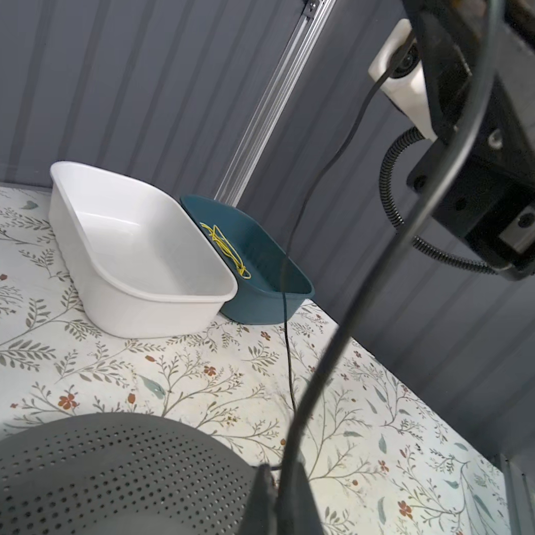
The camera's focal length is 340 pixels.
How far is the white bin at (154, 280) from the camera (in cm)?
40.3
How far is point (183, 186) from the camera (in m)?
0.713
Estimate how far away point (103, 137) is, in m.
0.525
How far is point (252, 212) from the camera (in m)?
0.801
